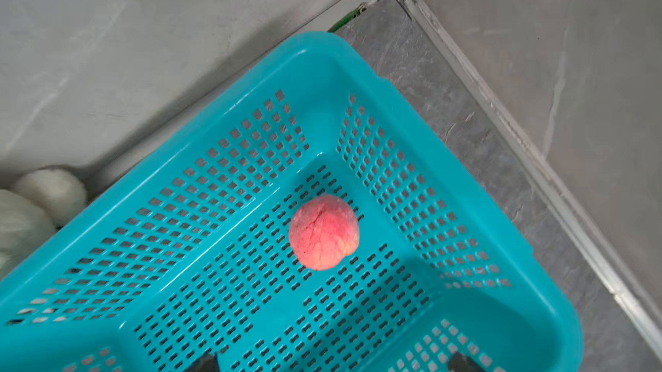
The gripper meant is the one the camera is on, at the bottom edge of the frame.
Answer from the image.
To grab the teal basket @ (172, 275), do I steer left or right? Use a full sentence. Answer: With respect to the fingers, the teal basket is located on the left.
How much reach is still needed along the approach axis to get level with the teal basket? Give it in inches. Use a full sentence. Answer: Measured along the approach axis, the fingertips are short of the teal basket by 5.6 inches.
